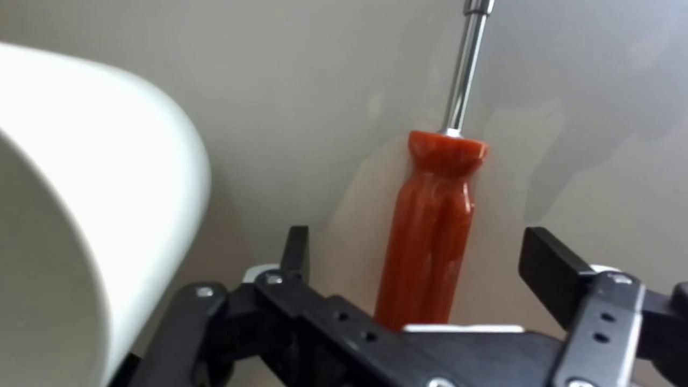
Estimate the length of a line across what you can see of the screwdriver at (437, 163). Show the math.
Physical size ≈ 2.3 cm
Opposite edges: (411, 158), (475, 171)
Size in pixels = √((475 - 411)² + (171 - 158)²) = 65 px
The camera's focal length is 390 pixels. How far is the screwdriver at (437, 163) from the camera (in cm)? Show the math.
Depth = focal length · physical size / size in pixels = 390 · 2.3 / 65 = 13.8 cm
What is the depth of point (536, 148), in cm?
16.8
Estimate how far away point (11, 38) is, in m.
0.141
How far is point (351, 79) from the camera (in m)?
0.154
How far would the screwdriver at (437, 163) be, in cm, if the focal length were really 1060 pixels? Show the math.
Depth = focal length · physical size / size in pixels = 1060 · 2.3 / 65 = 37.5 cm
